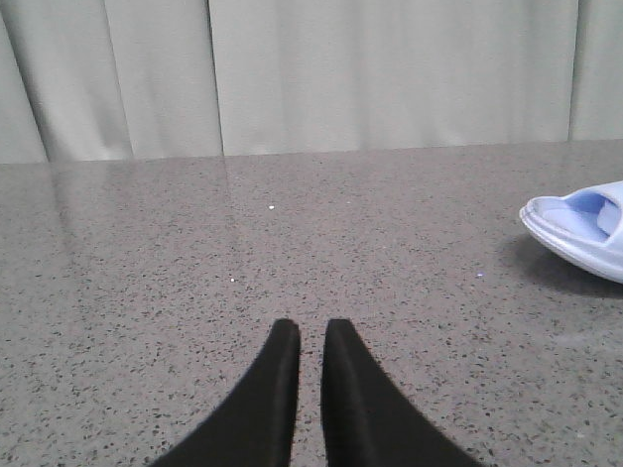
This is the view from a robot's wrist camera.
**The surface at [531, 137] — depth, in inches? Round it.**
24 inches

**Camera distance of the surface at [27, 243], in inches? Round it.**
16 inches

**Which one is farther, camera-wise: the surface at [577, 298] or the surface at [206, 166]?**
the surface at [206, 166]

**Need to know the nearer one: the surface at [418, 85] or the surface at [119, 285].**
the surface at [119, 285]

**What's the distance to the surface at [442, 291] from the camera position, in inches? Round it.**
12 inches

